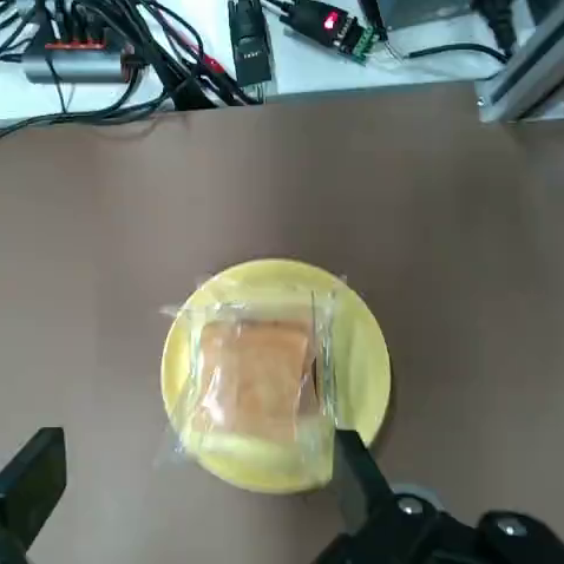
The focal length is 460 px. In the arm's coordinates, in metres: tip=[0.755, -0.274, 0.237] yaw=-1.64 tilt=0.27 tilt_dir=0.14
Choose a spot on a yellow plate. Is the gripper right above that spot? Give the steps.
Yellow plate: pixel (374, 352)
Going straight down, the gripper lands at: (232, 393)
Error right in the picture ≈ 0.113 m
Error up in the picture ≈ 0.028 m
Picture right, in the arm's axes = (cos(yaw), sin(yaw)) = (cos(-1.64), sin(-1.64)) = (-0.069, -0.998)
Picture up, in the arm's axes = (-sin(yaw), cos(yaw)) = (0.998, -0.069)
Move = error right * picture right + error up * picture up = 0.113 * (-0.069, -0.998) + 0.028 * (0.998, -0.069) = (0.020, -0.115) m
Target = tip + move = (0.755, -0.274) + (0.020, -0.115) = (0.775, -0.389) m
Length of the move = sqrt(0.020^2 + (-0.115)^2) = 0.117 m
Lined up (within 0.02 m)? 0.117 >= 0.02, so no
